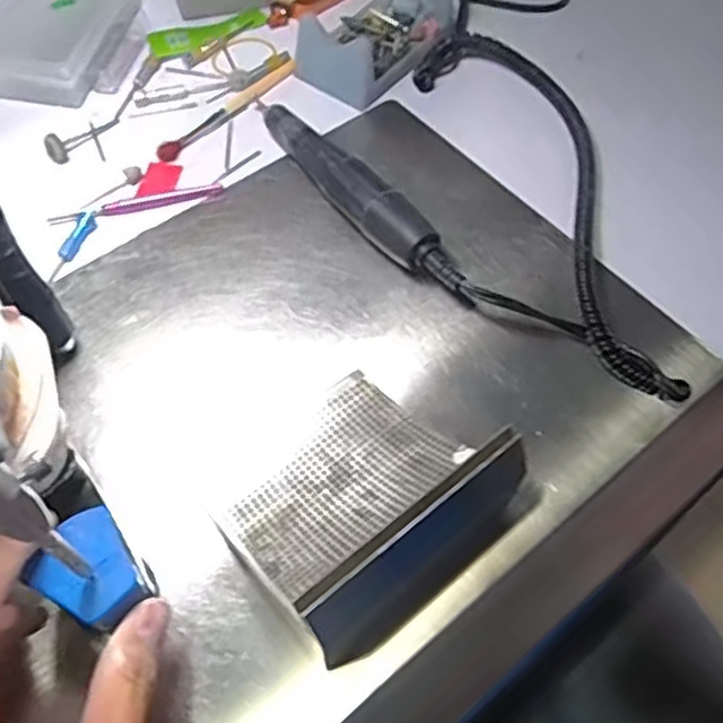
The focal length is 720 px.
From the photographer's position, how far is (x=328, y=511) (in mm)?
303

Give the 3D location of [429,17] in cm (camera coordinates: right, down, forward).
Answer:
(4.7, -23.8, 49.8)

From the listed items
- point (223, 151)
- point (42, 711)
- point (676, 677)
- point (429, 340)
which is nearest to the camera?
point (42, 711)

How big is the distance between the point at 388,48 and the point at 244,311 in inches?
8.89

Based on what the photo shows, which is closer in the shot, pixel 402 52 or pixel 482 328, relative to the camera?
pixel 482 328

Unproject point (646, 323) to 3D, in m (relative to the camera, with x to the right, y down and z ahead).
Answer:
(0.151, -0.020, 0.380)

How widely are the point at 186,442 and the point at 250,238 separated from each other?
0.13 m

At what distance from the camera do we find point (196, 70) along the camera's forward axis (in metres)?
0.49

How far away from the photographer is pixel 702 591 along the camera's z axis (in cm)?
119.7

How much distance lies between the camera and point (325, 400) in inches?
13.74

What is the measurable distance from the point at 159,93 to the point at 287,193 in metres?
0.12

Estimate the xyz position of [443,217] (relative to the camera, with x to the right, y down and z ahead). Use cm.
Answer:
(4.8, -8.5, 42.3)

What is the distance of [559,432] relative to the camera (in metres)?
0.35

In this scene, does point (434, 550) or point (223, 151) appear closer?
point (434, 550)

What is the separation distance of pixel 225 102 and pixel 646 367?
30.7cm

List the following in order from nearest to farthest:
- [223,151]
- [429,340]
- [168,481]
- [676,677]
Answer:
1. [168,481]
2. [429,340]
3. [223,151]
4. [676,677]

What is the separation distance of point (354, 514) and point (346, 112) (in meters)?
0.29

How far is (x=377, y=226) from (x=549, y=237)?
103 mm

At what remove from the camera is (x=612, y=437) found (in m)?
0.34

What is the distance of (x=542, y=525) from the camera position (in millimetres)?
321

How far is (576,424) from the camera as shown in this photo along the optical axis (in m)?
0.35

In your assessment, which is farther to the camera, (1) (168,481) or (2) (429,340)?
(2) (429,340)

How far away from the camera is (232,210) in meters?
0.42
